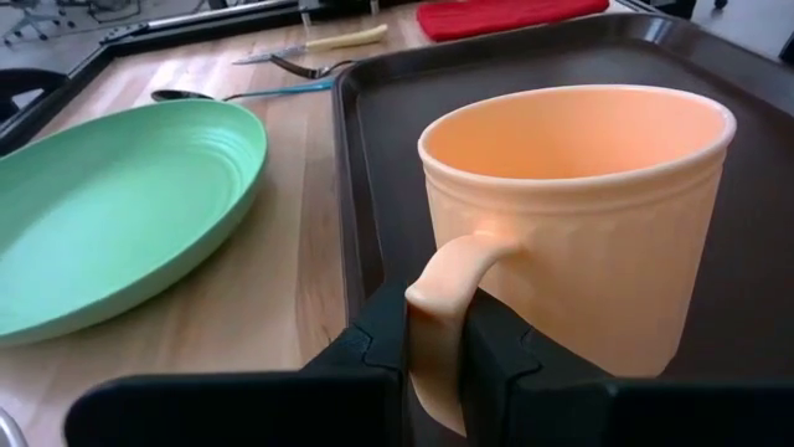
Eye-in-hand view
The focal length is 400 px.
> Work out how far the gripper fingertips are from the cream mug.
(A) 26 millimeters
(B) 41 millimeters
B
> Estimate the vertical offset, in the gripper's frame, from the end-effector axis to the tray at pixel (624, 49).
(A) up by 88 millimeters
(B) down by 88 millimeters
A
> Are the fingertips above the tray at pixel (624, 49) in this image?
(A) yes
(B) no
B
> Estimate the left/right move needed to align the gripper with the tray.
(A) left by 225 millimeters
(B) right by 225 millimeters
B
